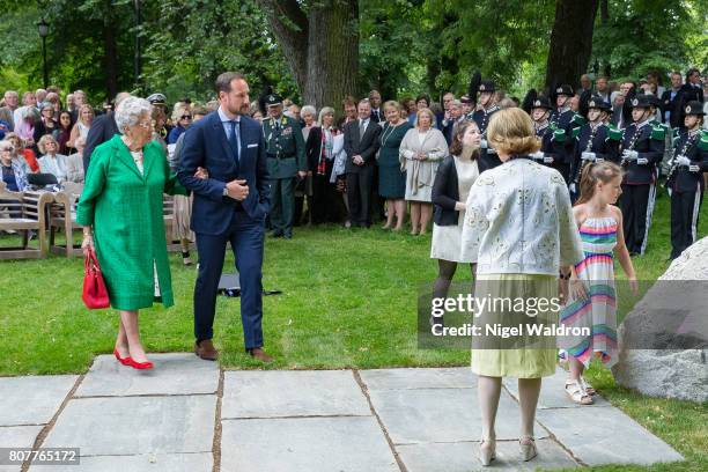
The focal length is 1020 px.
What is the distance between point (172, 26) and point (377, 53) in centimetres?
962

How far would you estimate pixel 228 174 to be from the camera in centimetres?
734

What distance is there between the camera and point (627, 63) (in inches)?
1010

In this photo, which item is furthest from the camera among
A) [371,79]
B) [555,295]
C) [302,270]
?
[371,79]

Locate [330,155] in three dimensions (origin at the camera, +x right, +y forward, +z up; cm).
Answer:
(-39, 1661, 131)

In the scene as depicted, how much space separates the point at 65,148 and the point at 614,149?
366 inches

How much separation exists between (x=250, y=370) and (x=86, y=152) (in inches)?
144

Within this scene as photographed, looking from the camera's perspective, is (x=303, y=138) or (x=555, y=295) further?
(x=303, y=138)

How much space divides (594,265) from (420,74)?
98.4ft

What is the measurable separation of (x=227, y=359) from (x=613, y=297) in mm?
2801

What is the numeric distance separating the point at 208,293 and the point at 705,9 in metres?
19.8

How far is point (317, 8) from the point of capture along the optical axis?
17406 millimetres

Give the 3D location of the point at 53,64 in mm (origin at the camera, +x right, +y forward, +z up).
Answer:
(-9998, 33906, 5721)

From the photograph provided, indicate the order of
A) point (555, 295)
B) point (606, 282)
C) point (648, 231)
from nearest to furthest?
1. point (555, 295)
2. point (606, 282)
3. point (648, 231)

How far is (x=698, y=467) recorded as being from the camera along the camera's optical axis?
17.3 feet

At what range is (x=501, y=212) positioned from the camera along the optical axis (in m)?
5.16

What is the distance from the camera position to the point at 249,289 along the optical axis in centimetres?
725

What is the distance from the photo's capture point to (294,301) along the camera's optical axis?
9.95 m

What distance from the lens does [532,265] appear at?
5.16 metres

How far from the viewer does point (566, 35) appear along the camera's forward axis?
1891 cm

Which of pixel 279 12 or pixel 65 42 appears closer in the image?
pixel 279 12

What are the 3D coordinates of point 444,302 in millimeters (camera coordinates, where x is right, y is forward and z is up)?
(764, 8562, -559)

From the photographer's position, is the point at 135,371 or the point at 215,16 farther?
the point at 215,16
